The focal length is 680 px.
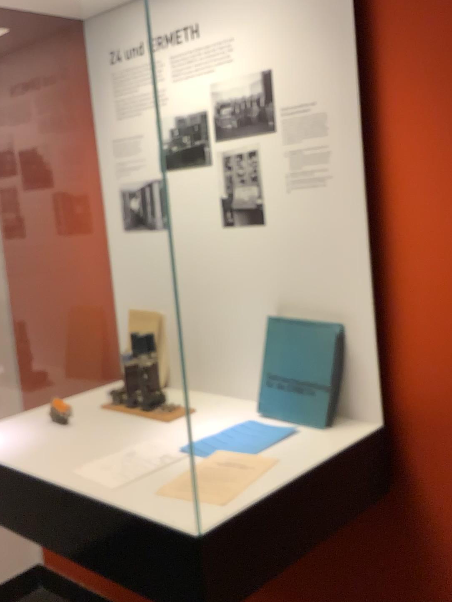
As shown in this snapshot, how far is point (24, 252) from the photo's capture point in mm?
2436

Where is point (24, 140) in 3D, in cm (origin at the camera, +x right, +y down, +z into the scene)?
(-64, -51, 215)

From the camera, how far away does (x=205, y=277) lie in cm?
181

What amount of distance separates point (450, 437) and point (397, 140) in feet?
2.05

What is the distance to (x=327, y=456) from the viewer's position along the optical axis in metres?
1.37

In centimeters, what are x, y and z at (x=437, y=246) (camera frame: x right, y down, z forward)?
(43, -11, 136)

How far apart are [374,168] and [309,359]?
1.47 feet

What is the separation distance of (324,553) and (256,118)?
3.52 feet

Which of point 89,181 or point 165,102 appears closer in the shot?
point 165,102

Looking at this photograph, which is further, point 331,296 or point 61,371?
point 61,371

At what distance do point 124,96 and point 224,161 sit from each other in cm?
41

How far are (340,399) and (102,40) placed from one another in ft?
4.01

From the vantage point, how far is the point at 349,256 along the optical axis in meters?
1.48

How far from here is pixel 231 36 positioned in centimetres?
161

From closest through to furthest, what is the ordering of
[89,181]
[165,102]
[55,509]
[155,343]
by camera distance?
[55,509]
[165,102]
[155,343]
[89,181]

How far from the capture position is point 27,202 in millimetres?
2352

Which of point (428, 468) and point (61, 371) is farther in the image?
point (61, 371)

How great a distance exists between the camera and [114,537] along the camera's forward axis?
123cm

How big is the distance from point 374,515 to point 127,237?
40.5 inches

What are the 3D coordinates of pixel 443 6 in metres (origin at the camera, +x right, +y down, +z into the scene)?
(0.42, -0.57, 1.26)

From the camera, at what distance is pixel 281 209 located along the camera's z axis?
160cm

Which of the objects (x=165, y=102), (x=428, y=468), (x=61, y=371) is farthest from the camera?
(x=61, y=371)

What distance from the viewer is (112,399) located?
1831 millimetres
